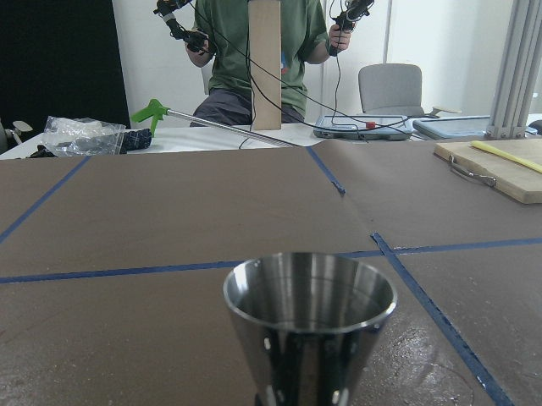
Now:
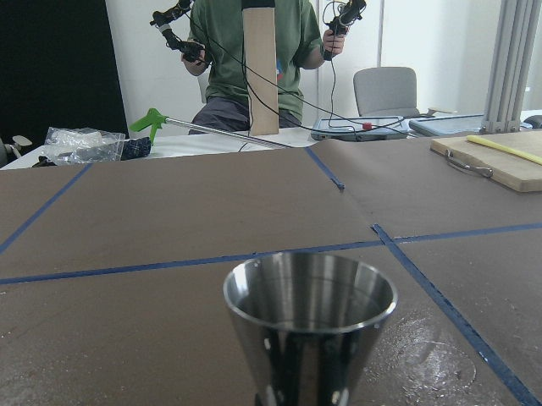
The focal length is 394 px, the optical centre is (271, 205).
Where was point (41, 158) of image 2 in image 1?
[39, 147]
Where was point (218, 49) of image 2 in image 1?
[222, 41]
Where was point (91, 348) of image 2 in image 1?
[81, 358]
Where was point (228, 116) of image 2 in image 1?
[230, 109]
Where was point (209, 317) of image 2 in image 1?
[202, 328]
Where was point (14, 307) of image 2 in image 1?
[4, 309]
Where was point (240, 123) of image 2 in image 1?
[242, 117]
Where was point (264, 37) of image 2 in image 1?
[269, 31]
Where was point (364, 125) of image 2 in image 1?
[367, 124]
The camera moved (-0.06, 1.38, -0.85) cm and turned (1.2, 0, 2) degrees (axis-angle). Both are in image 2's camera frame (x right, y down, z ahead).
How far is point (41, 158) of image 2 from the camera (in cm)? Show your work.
In image 1: (39, 147)
Lens distortion: small
Corrected for the turn = (39, 147) rotated by (-1.2, 0, -2) degrees = (38, 164)
Disparity in y = 164 - 158 = 6 px, too small to triangulate
Depth ≈ 97.6 cm
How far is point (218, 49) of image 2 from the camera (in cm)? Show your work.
In image 1: (222, 41)
Lens distortion: small
Corrected for the turn = (222, 41) rotated by (-1.2, 0, -2) degrees = (217, 52)
Disparity in y = 52 - 49 = 3 px, too small to triangulate
Depth ≈ 160.0 cm
